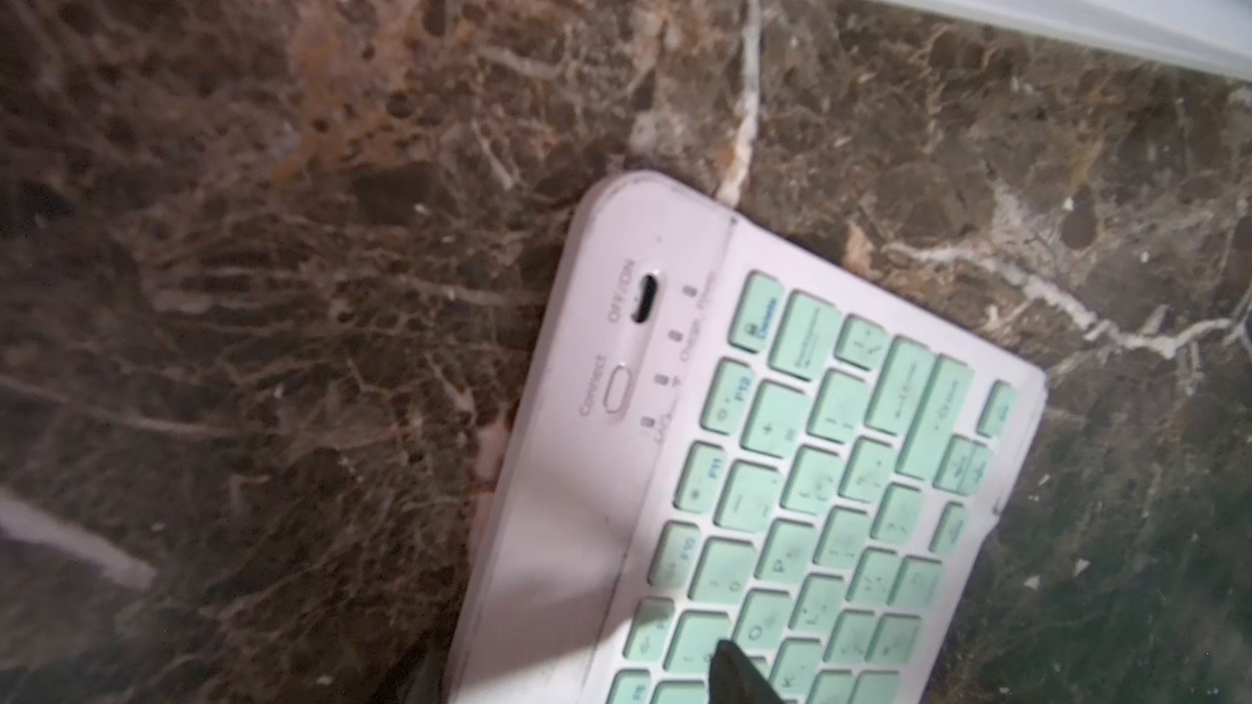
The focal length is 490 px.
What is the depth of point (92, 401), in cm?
7.1
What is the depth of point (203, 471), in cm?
7.8
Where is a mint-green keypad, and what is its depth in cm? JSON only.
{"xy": [807, 335], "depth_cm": 10.9}
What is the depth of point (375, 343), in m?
0.083
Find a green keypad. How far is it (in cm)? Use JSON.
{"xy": [782, 408], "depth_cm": 11.1}
